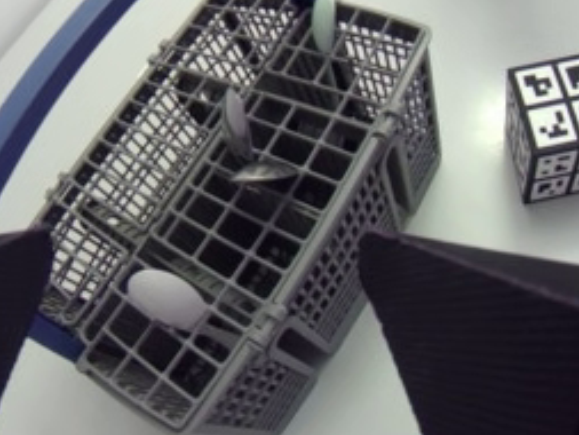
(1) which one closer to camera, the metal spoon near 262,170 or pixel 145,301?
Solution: Pixel 145,301.
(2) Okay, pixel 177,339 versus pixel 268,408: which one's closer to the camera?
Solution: Pixel 177,339.
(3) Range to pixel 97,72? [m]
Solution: 0.491m.
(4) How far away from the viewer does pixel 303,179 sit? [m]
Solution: 0.226m.
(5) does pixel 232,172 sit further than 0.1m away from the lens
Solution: Yes.
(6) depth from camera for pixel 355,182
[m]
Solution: 0.219m.
